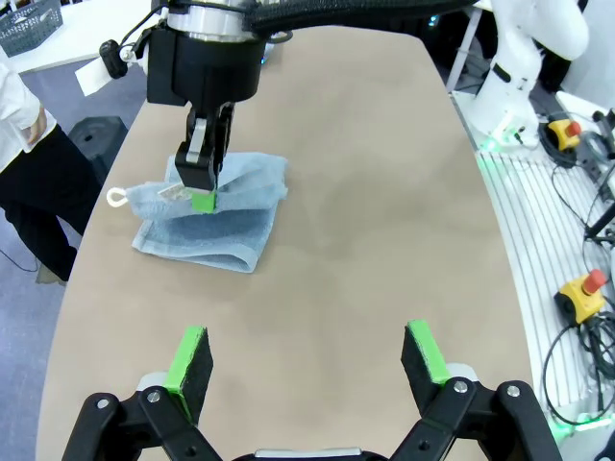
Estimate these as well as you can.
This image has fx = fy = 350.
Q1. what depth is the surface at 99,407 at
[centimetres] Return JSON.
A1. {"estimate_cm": 7.7}

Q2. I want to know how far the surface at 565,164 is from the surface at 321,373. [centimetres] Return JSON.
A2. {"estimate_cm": 87.4}

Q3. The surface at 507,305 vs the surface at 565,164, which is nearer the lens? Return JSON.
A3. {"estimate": "surface at 507,305"}

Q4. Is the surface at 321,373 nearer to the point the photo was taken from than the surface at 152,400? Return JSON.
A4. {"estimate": false}

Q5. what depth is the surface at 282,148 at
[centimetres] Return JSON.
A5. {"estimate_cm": 51.8}

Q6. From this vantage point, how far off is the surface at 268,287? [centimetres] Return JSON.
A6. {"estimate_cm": 39.8}

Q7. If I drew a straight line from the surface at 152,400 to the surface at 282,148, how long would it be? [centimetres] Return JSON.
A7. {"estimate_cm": 47.0}

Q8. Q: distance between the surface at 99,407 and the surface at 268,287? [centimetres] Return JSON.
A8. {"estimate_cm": 32.1}

